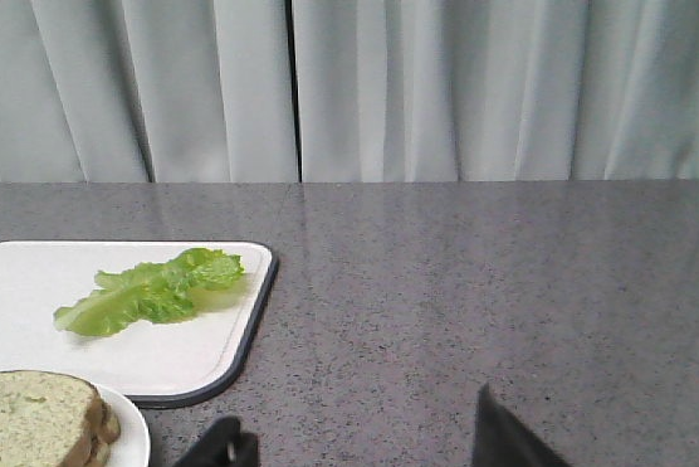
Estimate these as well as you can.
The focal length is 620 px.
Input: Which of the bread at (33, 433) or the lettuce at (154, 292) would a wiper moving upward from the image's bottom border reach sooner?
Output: The bread
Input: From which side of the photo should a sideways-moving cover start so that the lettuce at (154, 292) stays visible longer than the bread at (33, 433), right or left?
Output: Left
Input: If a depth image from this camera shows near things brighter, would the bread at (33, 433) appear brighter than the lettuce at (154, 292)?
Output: Yes
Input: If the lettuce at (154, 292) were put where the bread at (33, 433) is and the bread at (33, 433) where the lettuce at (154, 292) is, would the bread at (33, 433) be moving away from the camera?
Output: Yes
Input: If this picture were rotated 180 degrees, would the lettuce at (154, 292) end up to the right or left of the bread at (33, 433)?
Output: Left
